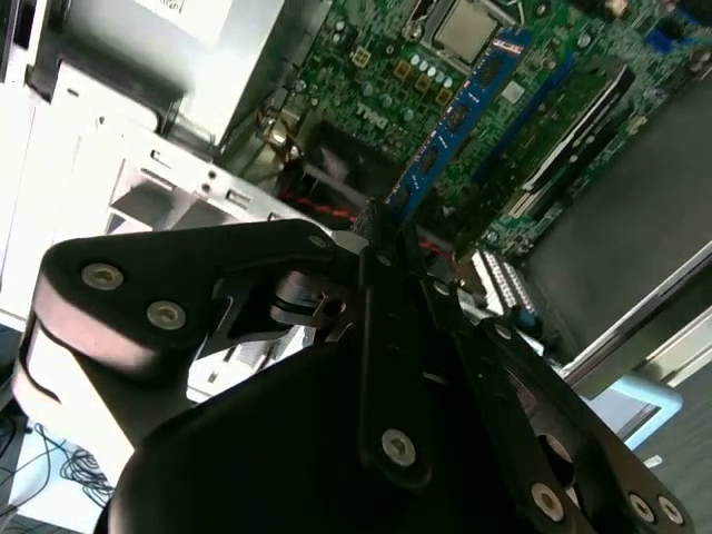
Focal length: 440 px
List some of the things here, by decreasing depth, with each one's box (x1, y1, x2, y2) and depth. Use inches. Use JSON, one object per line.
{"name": "black cable", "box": [60, 448, 113, 507], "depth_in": 68.5}
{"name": "green motherboard", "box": [285, 0, 711, 256], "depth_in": 12.7}

